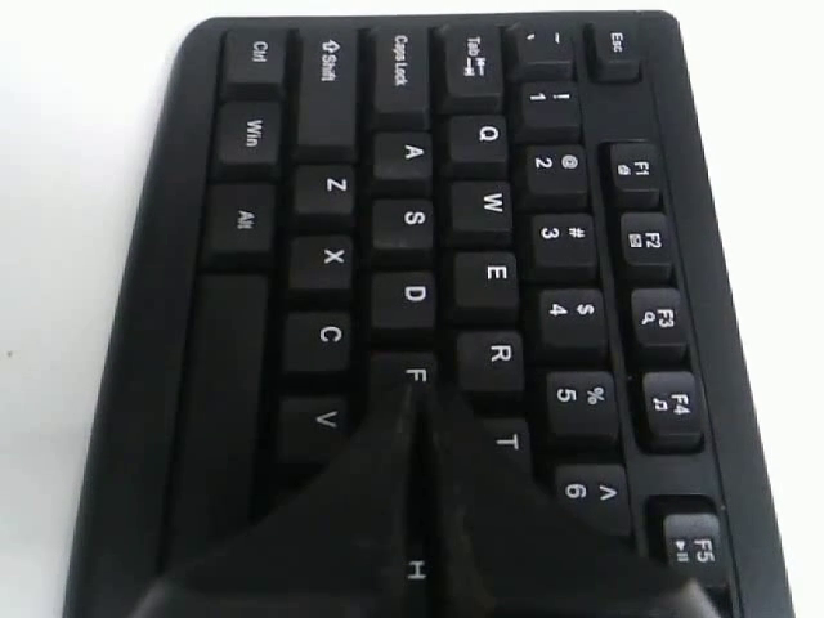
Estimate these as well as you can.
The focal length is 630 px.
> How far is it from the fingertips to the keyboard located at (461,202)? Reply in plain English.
Right now, the keyboard is 2.5 inches from the gripper tips.
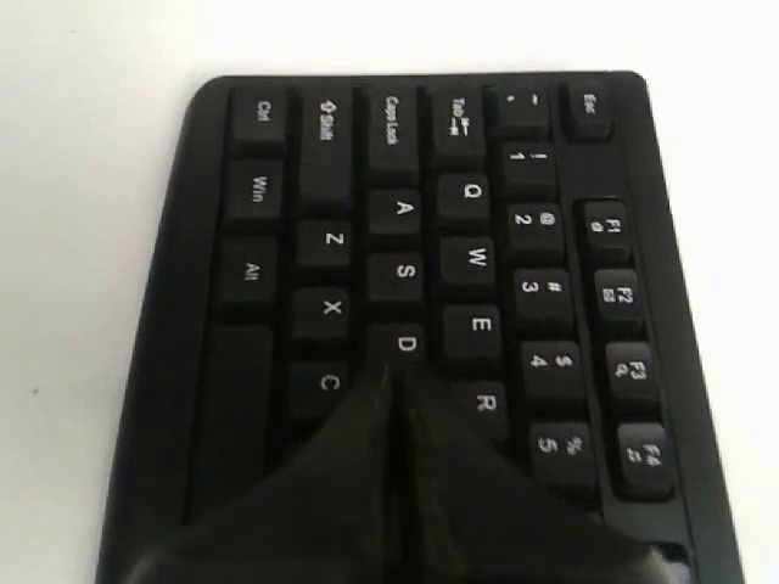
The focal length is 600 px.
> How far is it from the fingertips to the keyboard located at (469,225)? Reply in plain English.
Right now, the keyboard is 2.5 inches from the gripper tips.
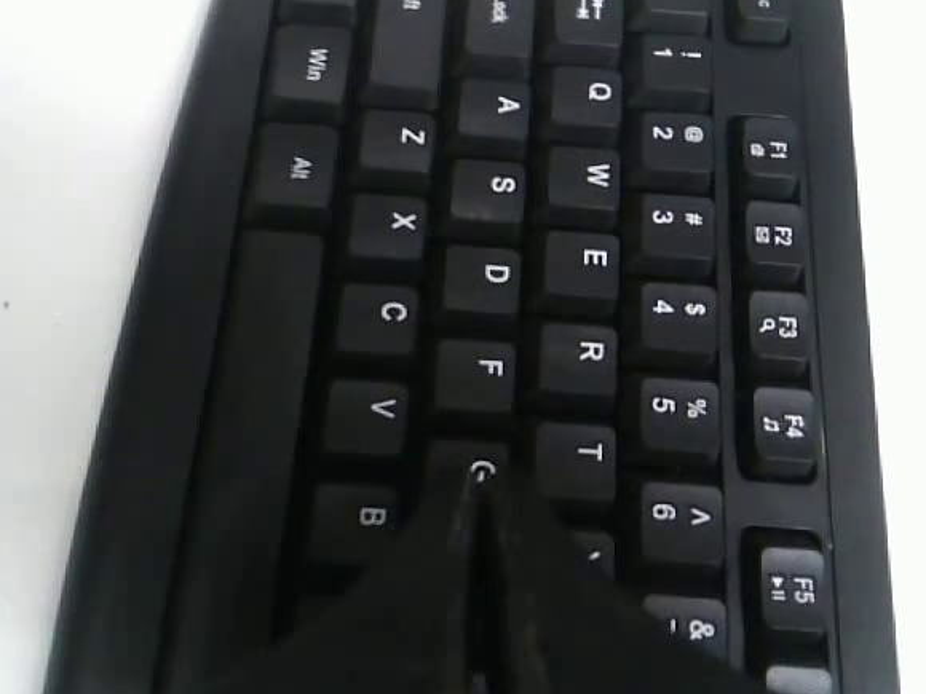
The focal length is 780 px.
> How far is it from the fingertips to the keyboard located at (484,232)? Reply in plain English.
Right now, the keyboard is 2.6 inches from the gripper tips.
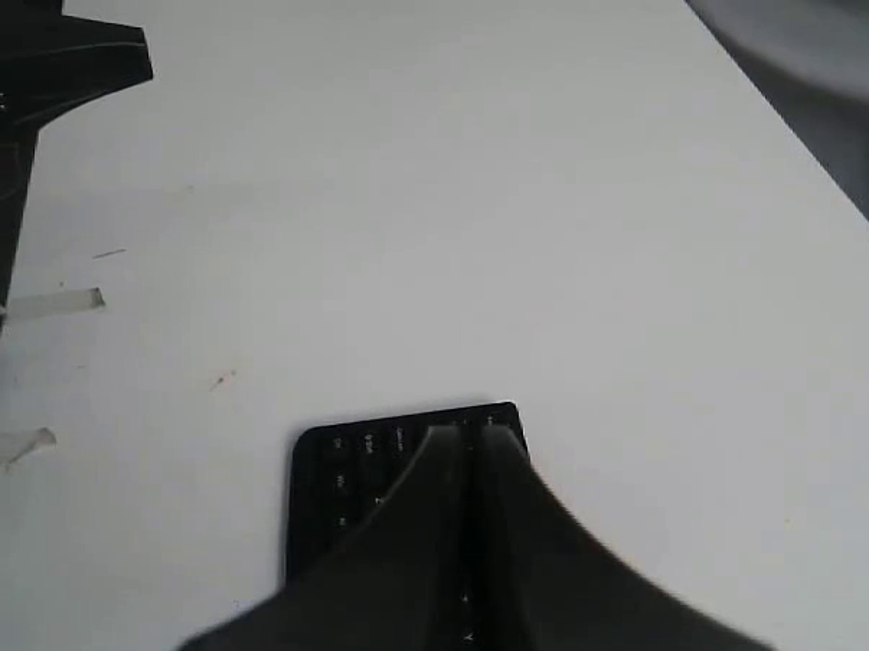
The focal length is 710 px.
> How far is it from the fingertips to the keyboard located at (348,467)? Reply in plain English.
Right now, the keyboard is 12.5 inches from the gripper tips.
